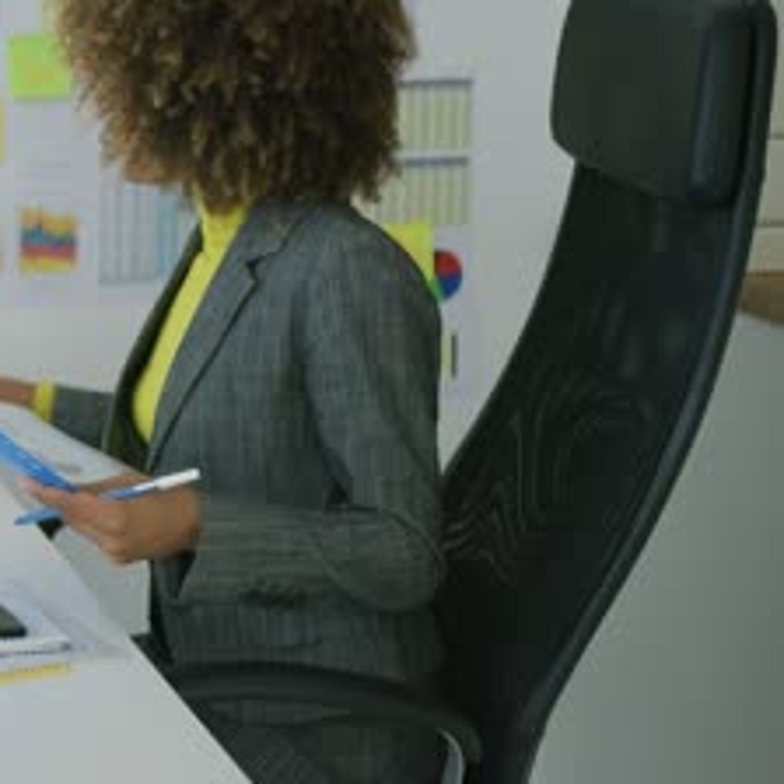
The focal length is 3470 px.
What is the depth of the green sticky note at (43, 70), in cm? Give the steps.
Opposite edges: (39, 32), (39, 100)
True span: about 7.7 cm
Span in the image = 100 - 32 = 68 px
Distance = focal length * true span / span in the image = 3470 * 7.7 / 68 = 392.9 cm
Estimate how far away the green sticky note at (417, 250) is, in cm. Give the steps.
Opposite edges: (386, 225), (436, 291)
True span: about 9.6 cm
Span in the image = sqrt((436 - 386)^2 + (291 - 225)^2) = 83 px
Distance = focal length * true span / span in the image = 3470 * 9.6 / 83 = 401.3 cm
